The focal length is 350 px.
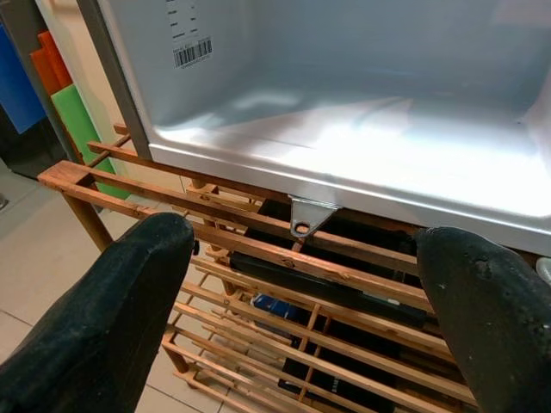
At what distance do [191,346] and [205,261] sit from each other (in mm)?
262

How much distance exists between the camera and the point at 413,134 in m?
0.316

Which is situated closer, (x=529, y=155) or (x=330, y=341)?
(x=529, y=155)

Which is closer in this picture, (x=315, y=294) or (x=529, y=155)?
(x=529, y=155)

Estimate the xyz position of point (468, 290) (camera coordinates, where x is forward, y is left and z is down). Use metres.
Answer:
(0.077, -0.043, 0.020)

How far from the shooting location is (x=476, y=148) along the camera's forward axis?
0.291 m

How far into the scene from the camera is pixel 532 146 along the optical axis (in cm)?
28.1

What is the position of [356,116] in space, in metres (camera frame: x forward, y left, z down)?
(0.349, -0.082, -0.084)

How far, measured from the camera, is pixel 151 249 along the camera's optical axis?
7.3cm

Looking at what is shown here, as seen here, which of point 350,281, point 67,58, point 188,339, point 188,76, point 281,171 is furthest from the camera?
point 67,58

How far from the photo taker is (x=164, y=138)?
34.4cm

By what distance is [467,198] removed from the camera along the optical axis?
0.250m

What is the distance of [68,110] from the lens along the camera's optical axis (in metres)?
1.025

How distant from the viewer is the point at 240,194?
361mm

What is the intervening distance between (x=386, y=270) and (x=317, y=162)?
10.6 cm

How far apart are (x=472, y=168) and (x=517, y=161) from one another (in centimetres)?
3.5

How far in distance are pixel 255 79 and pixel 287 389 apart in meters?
0.540
